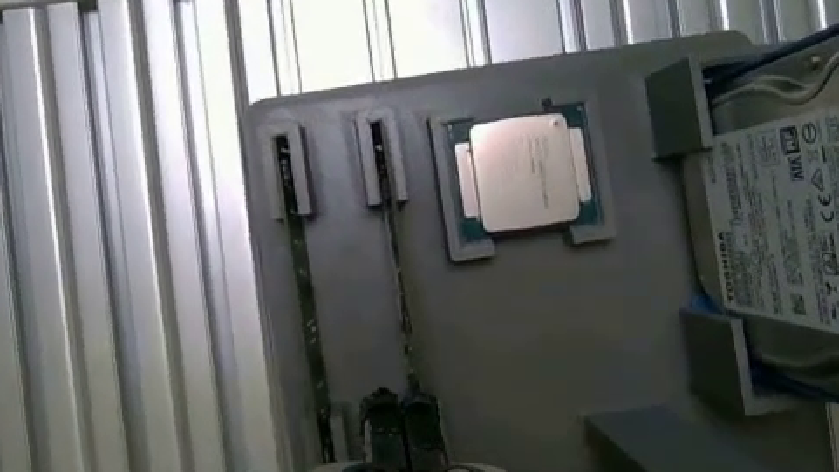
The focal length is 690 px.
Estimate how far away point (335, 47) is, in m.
0.282
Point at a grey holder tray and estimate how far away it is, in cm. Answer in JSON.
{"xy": [518, 352], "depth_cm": 26.8}
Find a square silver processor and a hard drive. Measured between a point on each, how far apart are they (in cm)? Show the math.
Square silver processor: at (527, 171), depth: about 25.6 cm
Hard drive: at (806, 239), depth: about 19.2 cm
Offset in the image plane: about 6.7 cm
Depth offset = 25.6 - 19.2 = 6.4 cm
Straight-line distance = sqrt(offset in the image plane^2 + depth offset^2) = sqrt(6.7^2 + 6.4^2) = 9.3 cm
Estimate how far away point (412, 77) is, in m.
0.274
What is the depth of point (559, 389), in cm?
26.8
